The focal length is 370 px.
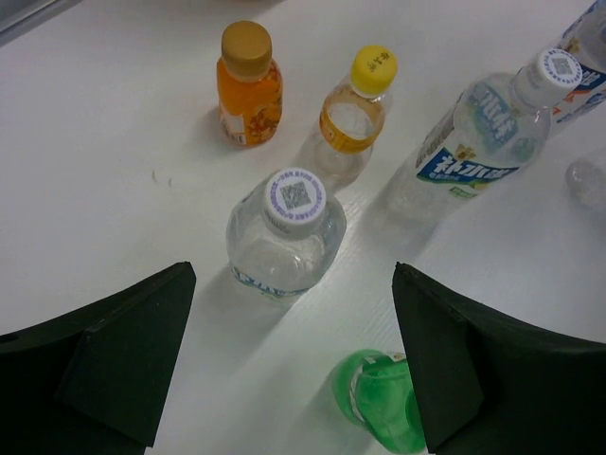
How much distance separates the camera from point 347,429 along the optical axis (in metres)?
0.324

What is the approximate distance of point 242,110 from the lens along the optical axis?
332mm

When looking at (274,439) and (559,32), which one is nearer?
(274,439)

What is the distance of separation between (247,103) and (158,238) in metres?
0.149

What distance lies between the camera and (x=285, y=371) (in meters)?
0.330

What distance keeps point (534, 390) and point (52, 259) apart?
37.8 cm

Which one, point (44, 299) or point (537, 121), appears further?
point (44, 299)

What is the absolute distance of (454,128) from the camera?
0.267m

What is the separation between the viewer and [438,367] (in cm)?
10.1

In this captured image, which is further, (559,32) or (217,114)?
(559,32)

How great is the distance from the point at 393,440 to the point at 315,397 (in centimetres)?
10.9

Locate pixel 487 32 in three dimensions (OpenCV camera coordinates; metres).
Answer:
(0.239, -0.258, 0.486)

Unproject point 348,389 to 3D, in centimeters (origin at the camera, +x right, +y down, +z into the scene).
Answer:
(3.1, 11.8, 27.0)

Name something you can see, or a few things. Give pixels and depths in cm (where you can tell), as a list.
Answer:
- clear bottle (284, 231)
- green bottle (374, 403): 22.8 cm

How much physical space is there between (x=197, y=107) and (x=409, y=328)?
0.347 m

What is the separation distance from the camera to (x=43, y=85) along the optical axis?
1.234 feet

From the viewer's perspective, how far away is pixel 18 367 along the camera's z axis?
0.061 metres

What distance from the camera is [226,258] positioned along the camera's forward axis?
353 mm
